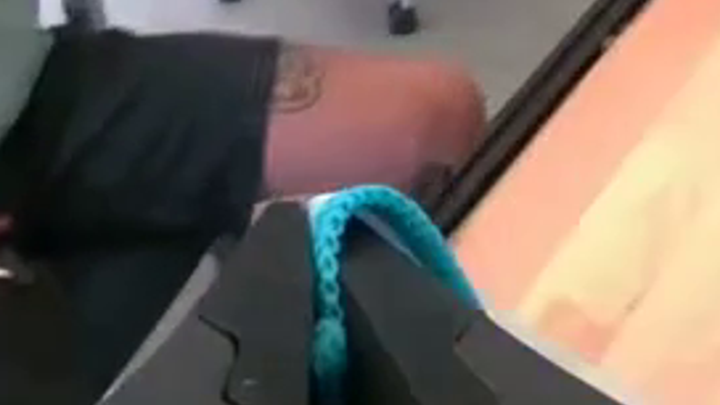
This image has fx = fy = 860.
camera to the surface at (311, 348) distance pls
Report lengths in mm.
76 mm
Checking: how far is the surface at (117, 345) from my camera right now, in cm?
73.7 cm
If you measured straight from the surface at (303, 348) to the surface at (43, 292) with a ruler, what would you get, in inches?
27.6 in
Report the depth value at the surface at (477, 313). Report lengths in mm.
80 mm
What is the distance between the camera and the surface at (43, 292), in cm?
71.8 cm
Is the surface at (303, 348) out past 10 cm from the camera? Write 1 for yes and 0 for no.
0
